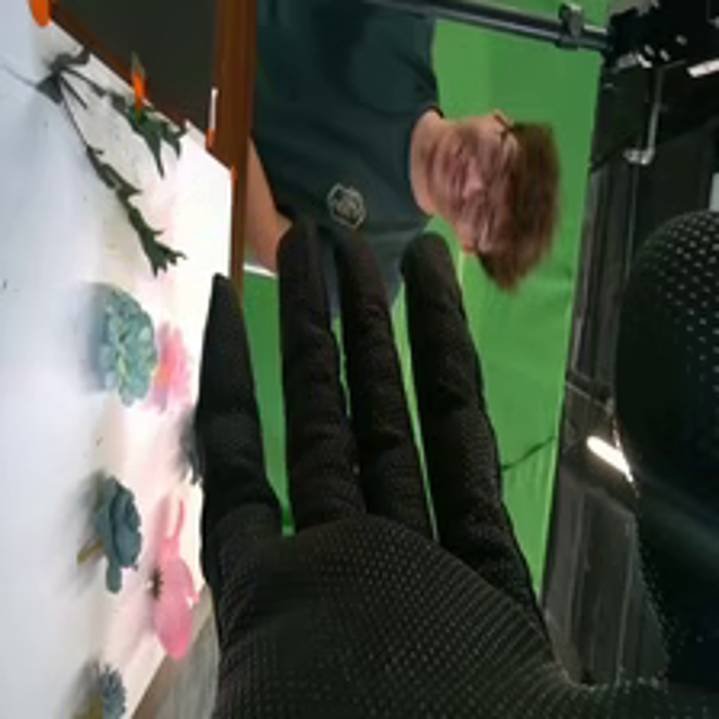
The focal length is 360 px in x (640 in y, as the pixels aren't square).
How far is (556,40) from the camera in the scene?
0.520 m

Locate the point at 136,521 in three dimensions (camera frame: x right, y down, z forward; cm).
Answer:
(-16.3, 6.7, 25.9)

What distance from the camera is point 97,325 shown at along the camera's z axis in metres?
0.247

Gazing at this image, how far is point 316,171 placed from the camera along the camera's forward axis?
658 mm

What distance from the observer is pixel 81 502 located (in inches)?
9.54

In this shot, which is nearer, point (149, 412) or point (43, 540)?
point (43, 540)

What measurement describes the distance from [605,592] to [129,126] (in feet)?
9.237

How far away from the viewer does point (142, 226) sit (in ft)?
0.942

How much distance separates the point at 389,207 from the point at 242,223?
11.20 inches

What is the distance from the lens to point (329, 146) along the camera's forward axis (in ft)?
2.139

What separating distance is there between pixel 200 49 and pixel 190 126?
4.9 cm

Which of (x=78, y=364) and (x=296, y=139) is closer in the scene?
(x=78, y=364)

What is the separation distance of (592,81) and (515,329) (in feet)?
2.193

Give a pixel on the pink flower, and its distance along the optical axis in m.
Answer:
(171,585), 0.329 m

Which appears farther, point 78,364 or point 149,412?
point 149,412

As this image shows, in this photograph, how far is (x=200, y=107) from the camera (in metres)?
0.371

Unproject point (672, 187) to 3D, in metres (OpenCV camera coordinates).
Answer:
(2.026, -0.624, 2.352)

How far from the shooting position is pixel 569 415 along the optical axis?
8.903 ft
